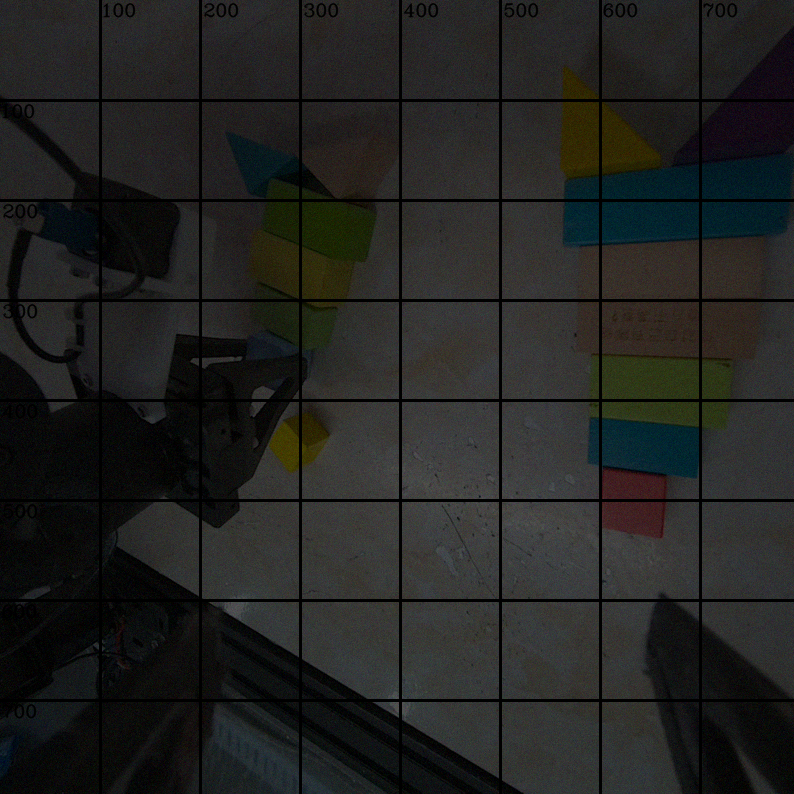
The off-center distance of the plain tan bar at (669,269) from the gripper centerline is 0.106 m right.
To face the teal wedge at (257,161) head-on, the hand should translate 0.112 m left and 0.080 m up.
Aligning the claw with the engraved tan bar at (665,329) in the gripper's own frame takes 0.106 m right and 0.017 m up.
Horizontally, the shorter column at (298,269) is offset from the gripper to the left.
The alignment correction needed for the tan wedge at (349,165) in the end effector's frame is 0.051 m left and 0.079 m up.
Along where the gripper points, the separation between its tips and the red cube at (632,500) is 0.115 m.
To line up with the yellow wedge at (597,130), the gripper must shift right.
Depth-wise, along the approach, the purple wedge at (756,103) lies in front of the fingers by 0.136 m.
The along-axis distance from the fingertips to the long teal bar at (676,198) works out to 0.150 m.
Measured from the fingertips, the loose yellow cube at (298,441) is 0.225 m away.
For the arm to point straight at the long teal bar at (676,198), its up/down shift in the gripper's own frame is 0.068 m up.
